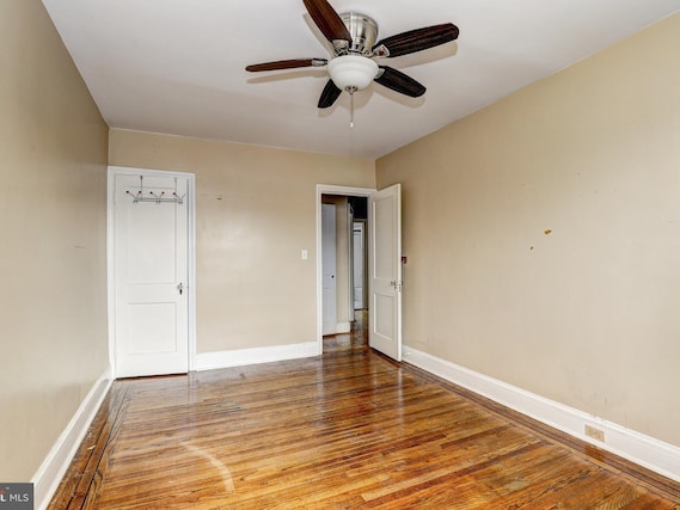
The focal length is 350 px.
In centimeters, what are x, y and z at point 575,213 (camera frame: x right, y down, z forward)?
(164, -29, 245)

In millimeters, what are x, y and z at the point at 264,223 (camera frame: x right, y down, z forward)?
(-921, -377, 4193)

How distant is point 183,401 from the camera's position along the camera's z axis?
3.03m

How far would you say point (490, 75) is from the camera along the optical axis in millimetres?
2611

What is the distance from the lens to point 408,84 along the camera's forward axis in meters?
2.19

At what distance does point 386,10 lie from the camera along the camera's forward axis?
1.89 m

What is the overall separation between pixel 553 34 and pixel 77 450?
4.00 metres

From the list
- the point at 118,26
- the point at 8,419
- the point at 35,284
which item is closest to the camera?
the point at 8,419

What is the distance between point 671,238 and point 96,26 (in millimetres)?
3530

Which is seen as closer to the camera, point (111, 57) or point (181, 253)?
point (111, 57)

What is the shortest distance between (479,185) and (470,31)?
1.41 m

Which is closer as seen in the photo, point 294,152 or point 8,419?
point 8,419

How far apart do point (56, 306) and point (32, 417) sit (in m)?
0.62

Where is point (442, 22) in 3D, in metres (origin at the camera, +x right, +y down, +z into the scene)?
(0.59, -1.34, 2.00)

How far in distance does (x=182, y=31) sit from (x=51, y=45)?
0.73m

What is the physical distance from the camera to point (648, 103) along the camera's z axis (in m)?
2.08

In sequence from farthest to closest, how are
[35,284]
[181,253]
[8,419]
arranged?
[181,253], [35,284], [8,419]

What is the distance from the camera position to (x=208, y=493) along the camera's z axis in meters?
1.84

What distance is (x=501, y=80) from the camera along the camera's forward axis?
2680 millimetres

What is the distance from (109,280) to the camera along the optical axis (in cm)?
349

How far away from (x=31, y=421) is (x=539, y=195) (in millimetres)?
3430

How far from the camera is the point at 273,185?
424 centimetres

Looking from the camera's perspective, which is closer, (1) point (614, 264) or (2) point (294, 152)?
(1) point (614, 264)
